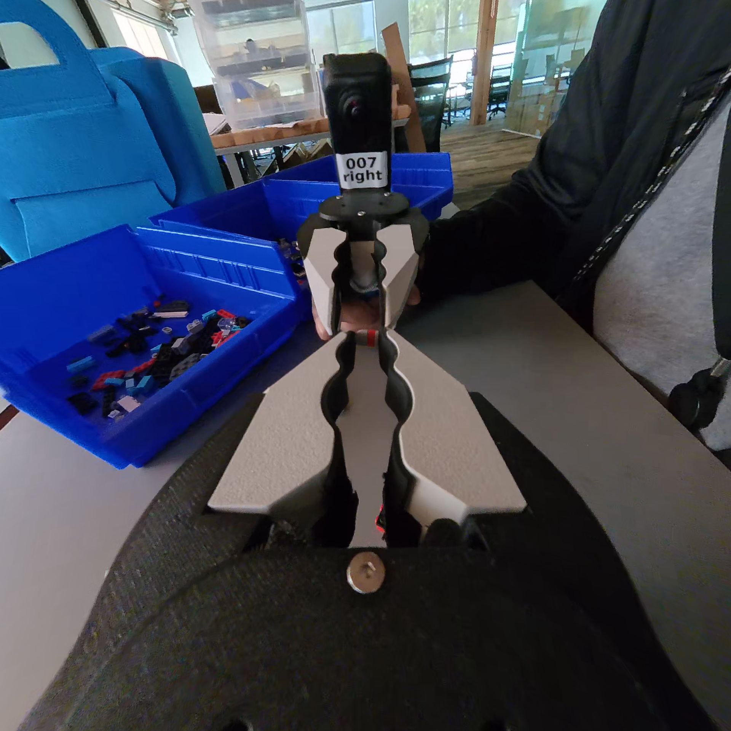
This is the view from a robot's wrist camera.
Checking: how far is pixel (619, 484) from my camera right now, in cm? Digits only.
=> 19
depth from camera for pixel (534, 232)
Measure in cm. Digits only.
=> 35
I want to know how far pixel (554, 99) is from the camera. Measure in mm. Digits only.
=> 4215
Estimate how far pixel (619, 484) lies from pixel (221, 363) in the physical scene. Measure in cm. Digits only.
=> 30
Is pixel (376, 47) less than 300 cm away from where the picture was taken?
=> No.
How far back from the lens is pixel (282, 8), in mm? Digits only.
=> 1184
